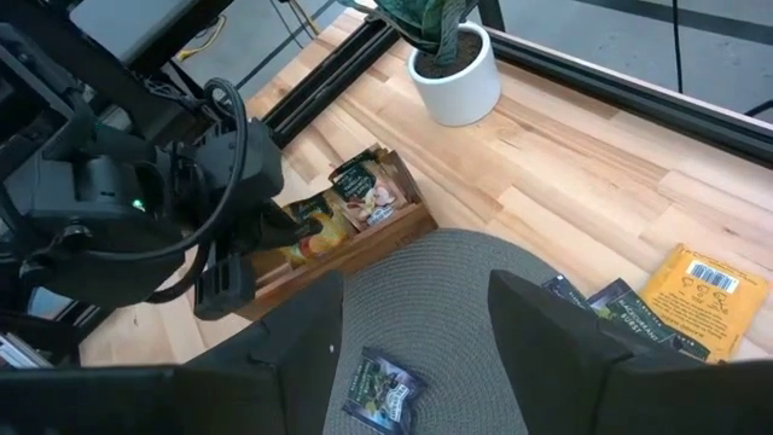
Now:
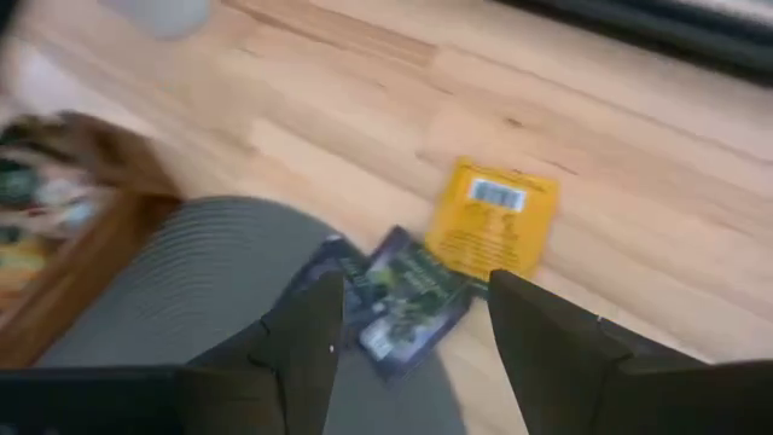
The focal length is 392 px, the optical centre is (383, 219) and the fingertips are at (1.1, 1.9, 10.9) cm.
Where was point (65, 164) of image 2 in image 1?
[388, 181]
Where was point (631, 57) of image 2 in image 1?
out of view
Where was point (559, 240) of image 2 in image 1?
[763, 322]
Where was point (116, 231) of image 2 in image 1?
[395, 232]
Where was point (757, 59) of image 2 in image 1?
out of view
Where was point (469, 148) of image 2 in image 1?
[687, 240]
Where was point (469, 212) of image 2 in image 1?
[684, 283]
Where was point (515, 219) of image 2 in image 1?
[726, 297]
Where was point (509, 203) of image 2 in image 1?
[721, 285]
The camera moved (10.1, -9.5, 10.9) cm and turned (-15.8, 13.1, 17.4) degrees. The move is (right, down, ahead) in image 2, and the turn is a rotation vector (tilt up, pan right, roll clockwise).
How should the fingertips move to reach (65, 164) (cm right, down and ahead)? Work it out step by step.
In image 1: (388, 181)
Lens distortion: small
With the camera's turn undone = (388, 181) rotated by (15.8, -13.1, -17.4) degrees = (265, 79)
Shift in x = 265 − 65 = 200 px
Pixels from centre = 265 − 383 = -118 px
Depth = (focal length × move right − pixels from centre × move ahead) / shift = (392 × 10.1 − (-118) × 10.9) / 200 = (3959.2 − (-1286.2)) / 200 = 5245.4 / 200 = 26.2 cm
Right of the camera ≈ -21.5 cm
Down from the camera ≈ -3.7 cm
Offset = (right, down, depth) − fingertips = (-21.5, -3.7, 26.2) − (1.1, 1.9, 10.9) = (-22.6, -5.6, 15.3) cm
Is that point where the fingertips would close? no
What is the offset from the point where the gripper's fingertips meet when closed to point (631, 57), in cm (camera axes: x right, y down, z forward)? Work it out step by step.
In image 1: out of view, so can't triangulate
Depth ≈ 21.9 cm
Right of the camera ≈ 14.0 cm
Down from the camera ≈ -9.2 cm
Offset = (right, down, depth) − fingertips = (14.0, -9.2, 21.9) − (1.1, 1.9, 10.9) = (12.9, -11.1, 11.0) cm
Is that point where the fingertips would close? no
